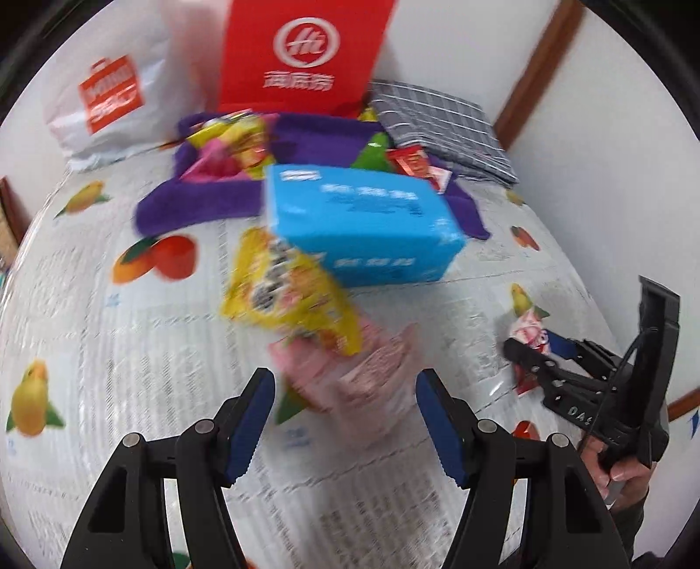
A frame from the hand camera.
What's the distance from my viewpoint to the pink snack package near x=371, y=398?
approx. 0.138 m
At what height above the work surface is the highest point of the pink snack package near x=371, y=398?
approx. 0.028 m
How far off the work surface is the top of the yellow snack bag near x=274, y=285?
approx. 0.058 m
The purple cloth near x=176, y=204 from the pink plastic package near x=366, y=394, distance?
approx. 0.209 m
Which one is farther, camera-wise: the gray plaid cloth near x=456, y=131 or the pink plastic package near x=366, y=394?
the gray plaid cloth
